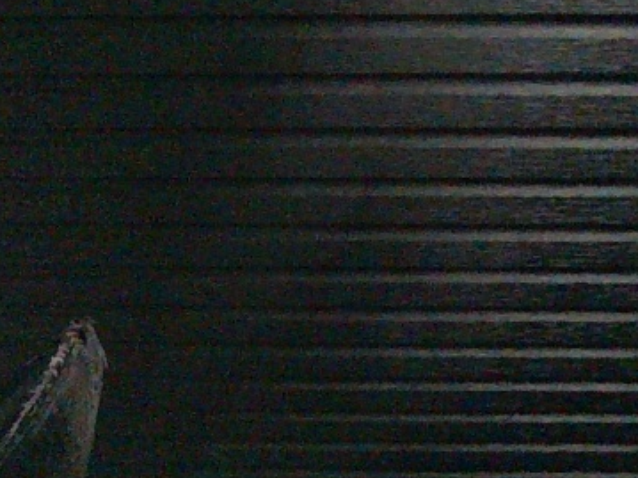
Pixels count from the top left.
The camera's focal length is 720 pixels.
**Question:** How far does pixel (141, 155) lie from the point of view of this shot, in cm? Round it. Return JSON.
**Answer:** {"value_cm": 29}

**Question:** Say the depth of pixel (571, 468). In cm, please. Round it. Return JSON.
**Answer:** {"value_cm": 39}

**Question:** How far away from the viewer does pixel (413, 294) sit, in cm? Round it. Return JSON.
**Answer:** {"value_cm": 32}

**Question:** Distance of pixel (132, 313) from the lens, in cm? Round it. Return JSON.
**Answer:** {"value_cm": 33}

